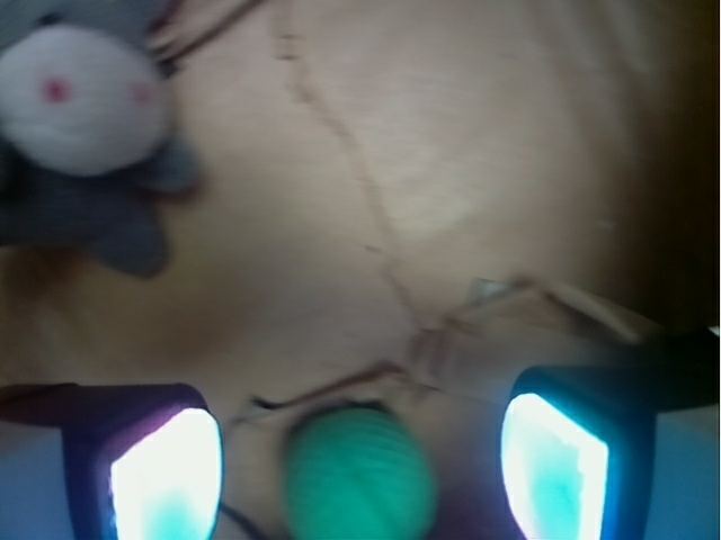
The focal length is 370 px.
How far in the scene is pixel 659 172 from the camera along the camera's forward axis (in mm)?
110

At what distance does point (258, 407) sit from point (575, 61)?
0.480 ft

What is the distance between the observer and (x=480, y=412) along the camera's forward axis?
12.7 cm

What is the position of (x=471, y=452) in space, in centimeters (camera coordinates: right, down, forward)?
(4.5, 6.3, 12.8)

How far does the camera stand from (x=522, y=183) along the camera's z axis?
0.12 meters

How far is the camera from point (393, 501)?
0.11 metres

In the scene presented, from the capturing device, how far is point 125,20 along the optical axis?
0.232ft

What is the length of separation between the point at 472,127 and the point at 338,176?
4.3 cm

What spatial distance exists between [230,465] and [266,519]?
0.089ft

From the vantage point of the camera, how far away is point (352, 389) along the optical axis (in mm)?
125

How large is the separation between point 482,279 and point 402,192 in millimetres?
40

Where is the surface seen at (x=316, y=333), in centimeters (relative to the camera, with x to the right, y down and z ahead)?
(-0.9, 1.9, 12.1)

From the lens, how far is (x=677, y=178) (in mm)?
110

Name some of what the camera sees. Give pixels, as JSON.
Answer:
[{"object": "green ball", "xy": [357, 473]}]

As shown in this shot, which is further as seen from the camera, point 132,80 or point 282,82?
point 282,82

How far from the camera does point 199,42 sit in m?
0.09

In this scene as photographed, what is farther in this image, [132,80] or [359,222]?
[359,222]

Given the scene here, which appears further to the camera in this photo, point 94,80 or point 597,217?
point 597,217
